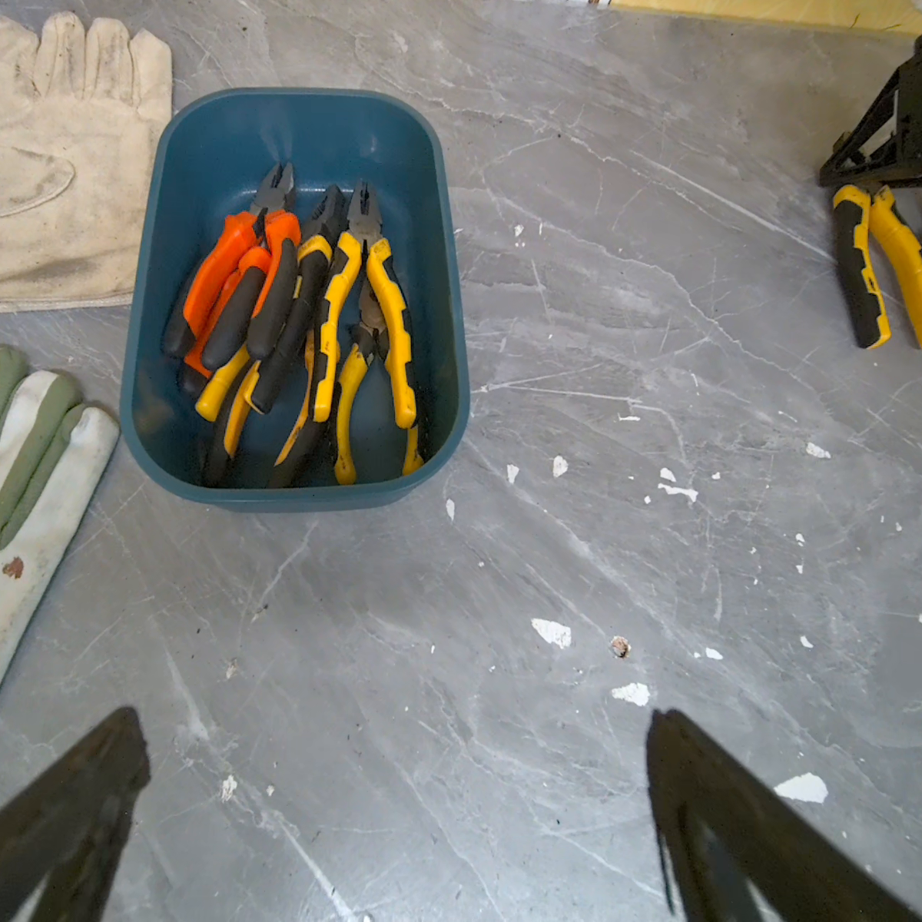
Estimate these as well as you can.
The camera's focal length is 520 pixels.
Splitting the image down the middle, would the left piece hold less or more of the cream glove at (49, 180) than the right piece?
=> more
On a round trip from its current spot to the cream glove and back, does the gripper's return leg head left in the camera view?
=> no
